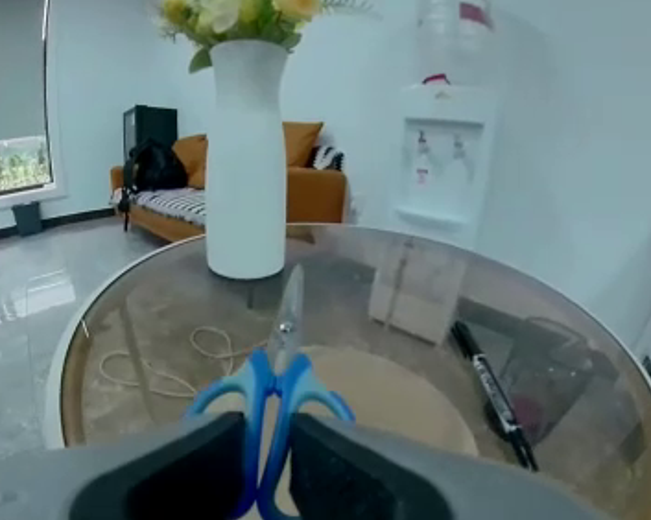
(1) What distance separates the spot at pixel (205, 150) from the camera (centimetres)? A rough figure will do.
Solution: The spot at pixel (205, 150) lies at roughly 178 cm from the camera.
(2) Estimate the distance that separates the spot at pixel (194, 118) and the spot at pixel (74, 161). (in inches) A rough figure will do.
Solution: Between the spot at pixel (194, 118) and the spot at pixel (74, 161), the distance is 56 in.
